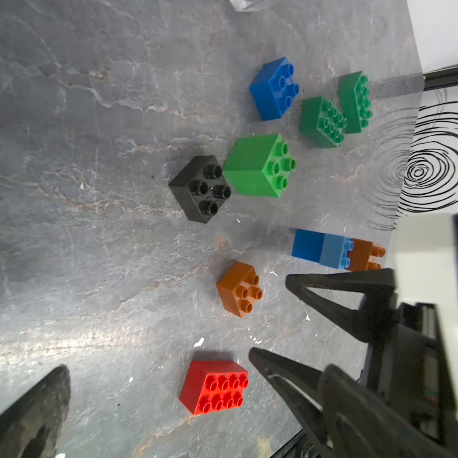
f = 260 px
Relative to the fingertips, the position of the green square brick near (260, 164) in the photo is higher.
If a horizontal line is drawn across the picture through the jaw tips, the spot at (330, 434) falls below it.
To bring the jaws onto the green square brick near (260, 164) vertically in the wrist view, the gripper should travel 46 millimeters up.
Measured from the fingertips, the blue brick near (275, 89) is 201 millimeters away.
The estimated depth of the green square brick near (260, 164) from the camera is 180 millimeters.
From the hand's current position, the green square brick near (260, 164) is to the right.
